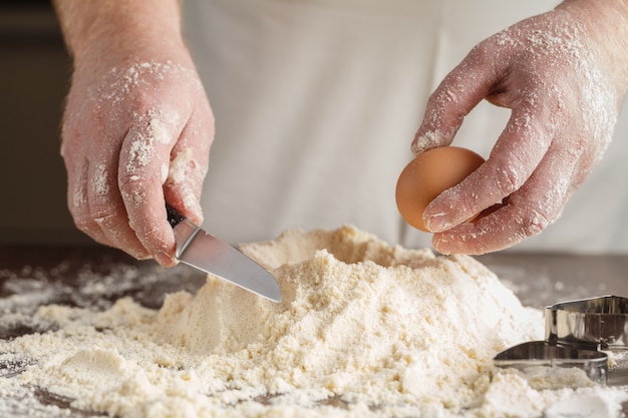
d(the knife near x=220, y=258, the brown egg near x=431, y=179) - 4.6 inches
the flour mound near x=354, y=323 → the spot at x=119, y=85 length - 7.7 inches
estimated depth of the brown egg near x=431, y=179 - 22.0 inches
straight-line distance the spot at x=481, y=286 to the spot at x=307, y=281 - 3.7 inches
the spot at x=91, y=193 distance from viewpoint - 23.5 inches
